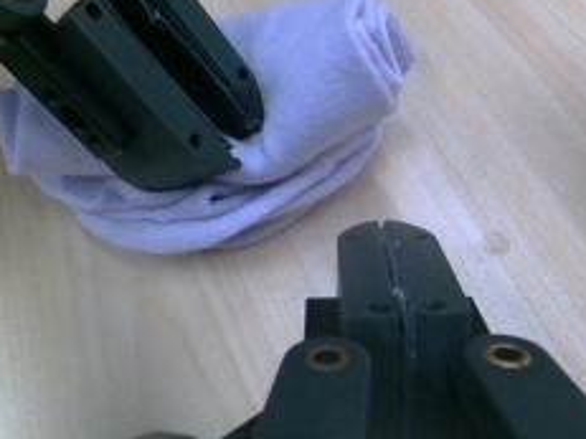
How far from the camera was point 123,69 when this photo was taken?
9.4 centimetres

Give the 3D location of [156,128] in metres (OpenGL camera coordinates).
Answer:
(-0.024, 0.016, -0.101)

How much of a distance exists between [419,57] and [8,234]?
0.12m

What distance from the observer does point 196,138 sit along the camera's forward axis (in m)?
0.11

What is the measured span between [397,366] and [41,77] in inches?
2.94

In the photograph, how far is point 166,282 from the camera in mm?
131

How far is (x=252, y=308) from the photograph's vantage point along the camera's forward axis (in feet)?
0.41

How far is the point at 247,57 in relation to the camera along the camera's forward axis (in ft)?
0.40

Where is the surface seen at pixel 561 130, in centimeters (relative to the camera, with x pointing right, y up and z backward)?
(7.0, 2.3, -13.9)

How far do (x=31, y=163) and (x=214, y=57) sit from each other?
47mm

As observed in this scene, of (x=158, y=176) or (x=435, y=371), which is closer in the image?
(x=435, y=371)

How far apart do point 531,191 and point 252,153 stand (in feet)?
0.23

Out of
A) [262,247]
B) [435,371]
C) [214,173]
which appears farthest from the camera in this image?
[262,247]

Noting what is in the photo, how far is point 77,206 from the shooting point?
0.440 ft

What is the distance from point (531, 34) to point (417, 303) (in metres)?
0.13

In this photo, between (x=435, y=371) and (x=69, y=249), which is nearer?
(x=435, y=371)

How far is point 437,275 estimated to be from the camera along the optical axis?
2.86 inches

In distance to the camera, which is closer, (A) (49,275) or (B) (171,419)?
(B) (171,419)

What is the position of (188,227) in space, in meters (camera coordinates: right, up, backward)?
(-0.023, -0.002, -0.123)

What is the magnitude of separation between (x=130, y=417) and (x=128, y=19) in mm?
80

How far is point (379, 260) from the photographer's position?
0.08 m

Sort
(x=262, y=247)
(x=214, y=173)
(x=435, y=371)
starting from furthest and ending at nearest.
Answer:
(x=262, y=247) → (x=214, y=173) → (x=435, y=371)

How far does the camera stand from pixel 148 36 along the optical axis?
108mm
